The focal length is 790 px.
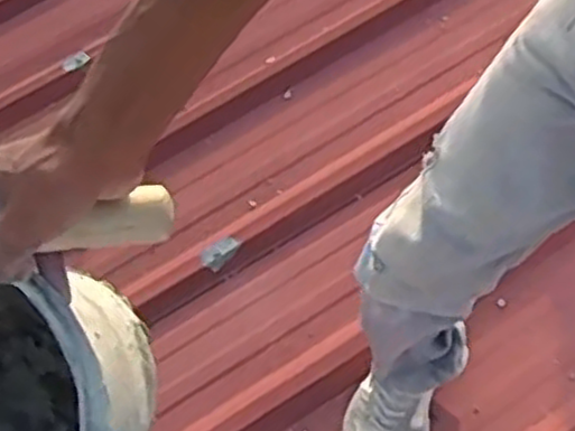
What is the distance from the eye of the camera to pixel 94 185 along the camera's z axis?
1.377 feet

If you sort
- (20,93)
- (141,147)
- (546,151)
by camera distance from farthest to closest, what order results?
(20,93), (546,151), (141,147)

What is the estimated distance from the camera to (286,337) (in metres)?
1.214

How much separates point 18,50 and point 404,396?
985 millimetres

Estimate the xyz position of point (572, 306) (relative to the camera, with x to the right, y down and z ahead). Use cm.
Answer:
(40.4, 12.7, 119.8)

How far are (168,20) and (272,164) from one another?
98.4 centimetres

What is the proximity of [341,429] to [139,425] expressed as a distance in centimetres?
60.2

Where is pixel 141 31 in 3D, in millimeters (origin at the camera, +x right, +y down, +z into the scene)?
(-73, -92, 386)

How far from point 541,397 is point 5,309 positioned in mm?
826

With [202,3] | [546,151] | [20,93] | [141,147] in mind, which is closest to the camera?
[202,3]

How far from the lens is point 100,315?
583 millimetres

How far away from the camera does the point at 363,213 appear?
4.305ft

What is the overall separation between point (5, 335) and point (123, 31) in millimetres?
308

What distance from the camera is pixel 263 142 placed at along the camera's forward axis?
1.387 meters

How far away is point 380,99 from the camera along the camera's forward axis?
1.432 meters

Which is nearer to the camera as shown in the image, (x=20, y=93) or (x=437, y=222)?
(x=437, y=222)

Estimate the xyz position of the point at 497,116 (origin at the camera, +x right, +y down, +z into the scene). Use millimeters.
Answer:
(155, -75, 605)

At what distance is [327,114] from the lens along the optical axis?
1419mm

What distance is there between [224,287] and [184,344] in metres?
0.110

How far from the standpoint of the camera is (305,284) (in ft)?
4.117

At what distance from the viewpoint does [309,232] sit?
1.299 meters

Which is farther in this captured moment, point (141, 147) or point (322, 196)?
point (322, 196)

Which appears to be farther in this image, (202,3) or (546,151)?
(546,151)
